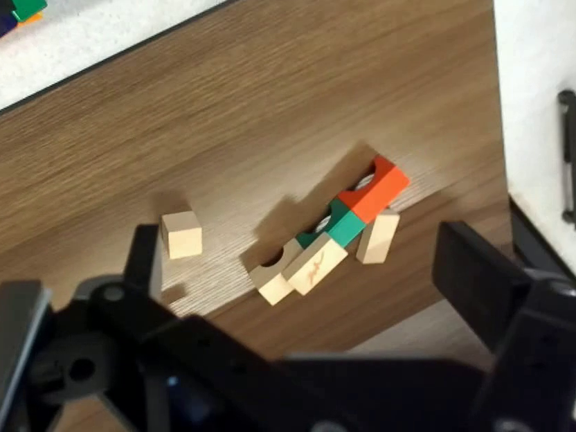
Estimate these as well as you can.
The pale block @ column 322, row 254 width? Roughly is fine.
4 cm.

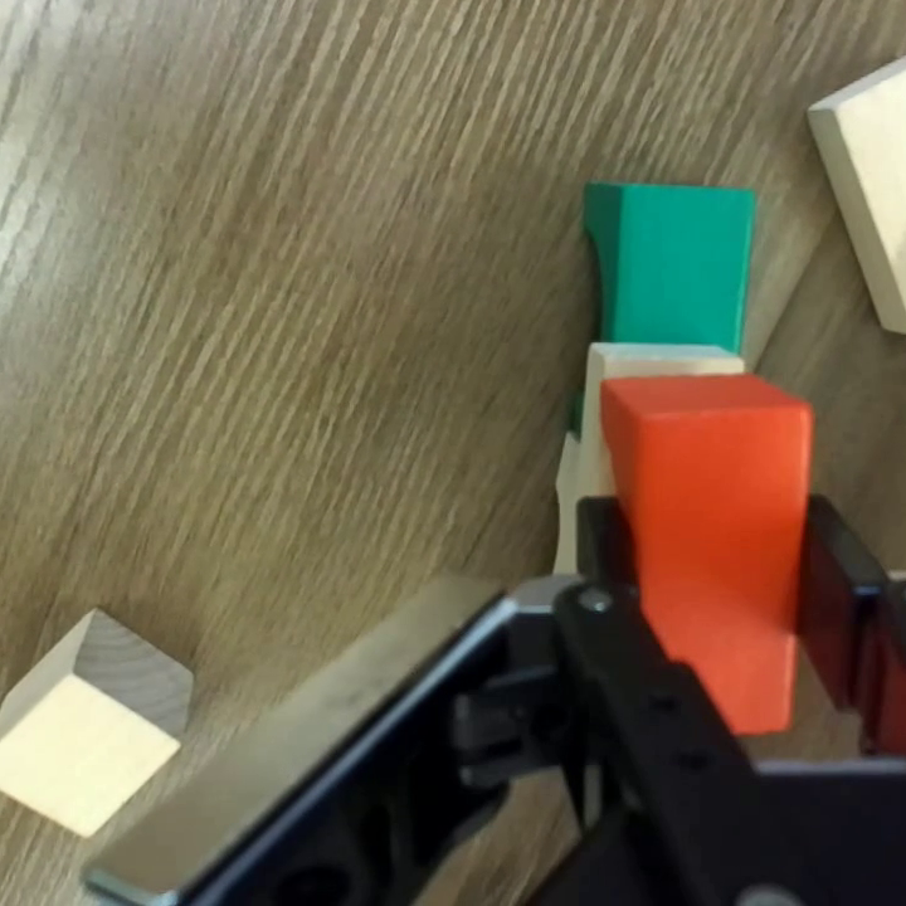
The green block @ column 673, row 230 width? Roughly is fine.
3 cm.

